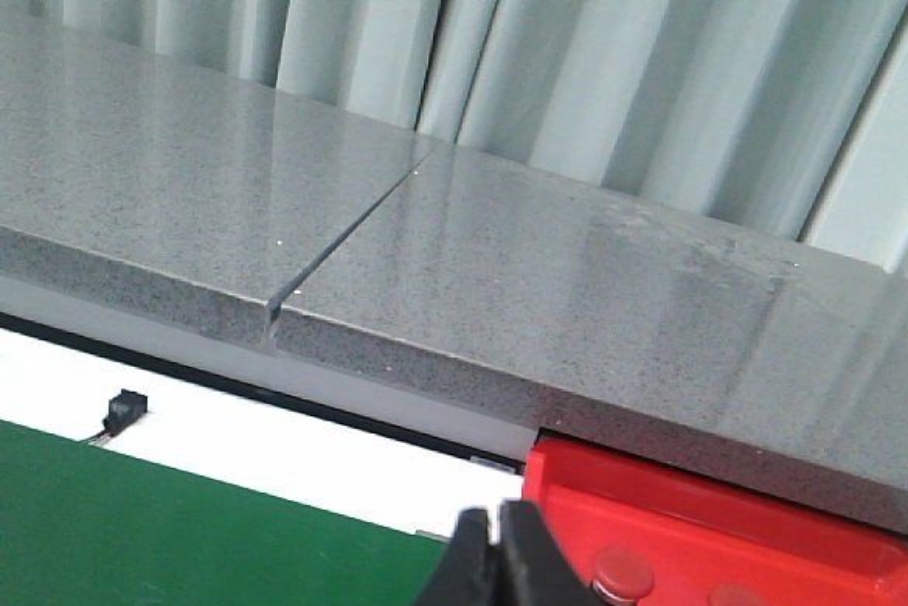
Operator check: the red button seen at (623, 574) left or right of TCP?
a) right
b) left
a
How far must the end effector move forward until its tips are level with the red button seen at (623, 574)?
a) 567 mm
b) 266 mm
b
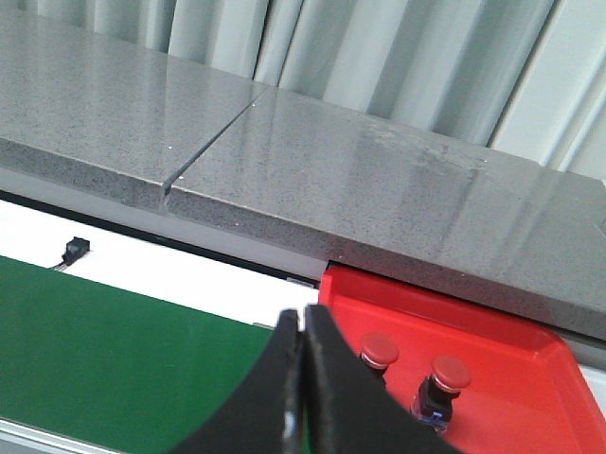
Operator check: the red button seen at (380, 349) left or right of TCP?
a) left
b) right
b
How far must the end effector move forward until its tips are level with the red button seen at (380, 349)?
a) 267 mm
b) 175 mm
a
